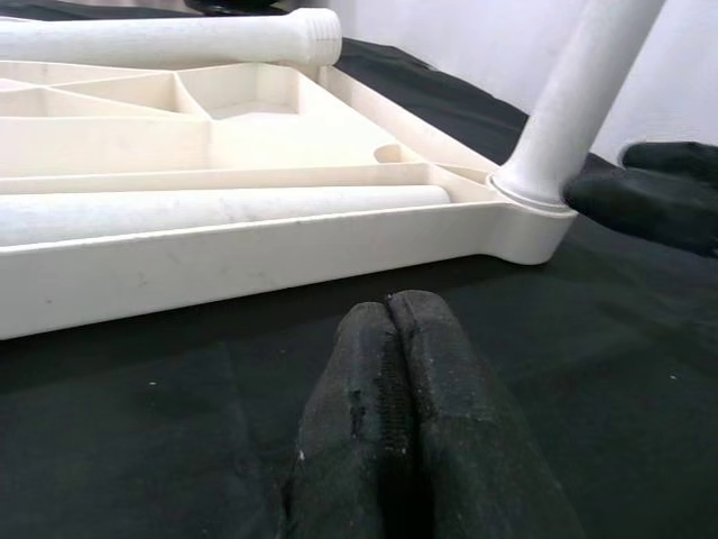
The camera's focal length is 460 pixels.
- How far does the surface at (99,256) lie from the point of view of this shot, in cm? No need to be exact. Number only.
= 15
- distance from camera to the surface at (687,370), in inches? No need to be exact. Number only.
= 9
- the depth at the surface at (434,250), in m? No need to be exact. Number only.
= 0.24
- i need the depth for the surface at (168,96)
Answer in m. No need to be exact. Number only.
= 0.33
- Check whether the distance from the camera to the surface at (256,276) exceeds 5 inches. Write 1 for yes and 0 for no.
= 1
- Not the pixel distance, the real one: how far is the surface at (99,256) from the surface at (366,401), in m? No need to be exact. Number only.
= 0.13
